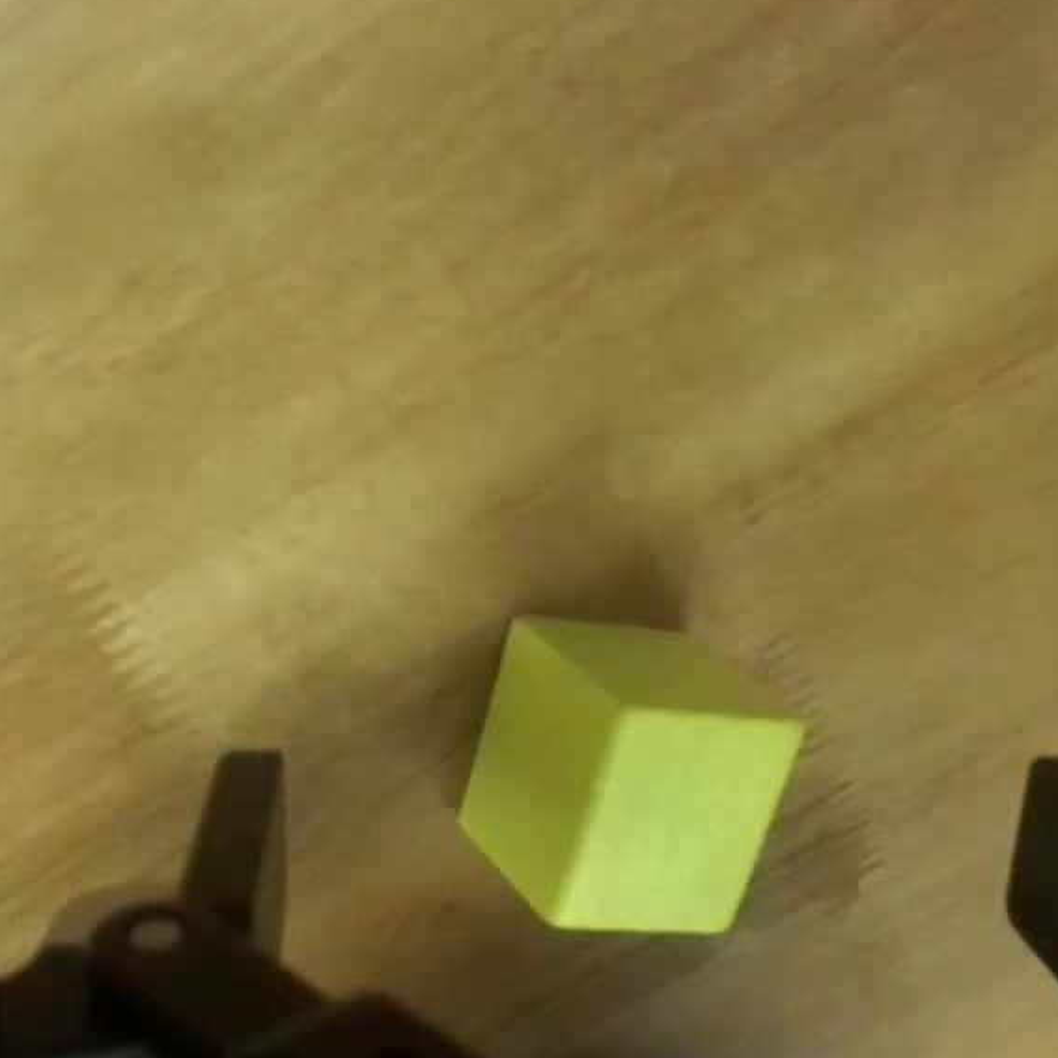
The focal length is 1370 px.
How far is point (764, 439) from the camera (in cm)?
19.3
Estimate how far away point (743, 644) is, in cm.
20.7
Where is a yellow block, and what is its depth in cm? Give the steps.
Pixel: (661, 821)
Opposite edges: (478, 743), (774, 822)
Size in the image = √((774 − 478)² + (822 − 743)²) = 306 px
Actual size ≈ 4.2 cm
Distance = focal length × actual size / size in the image = 1370 × 4.2 / 306 = 18.8 cm
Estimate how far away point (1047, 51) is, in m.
0.180
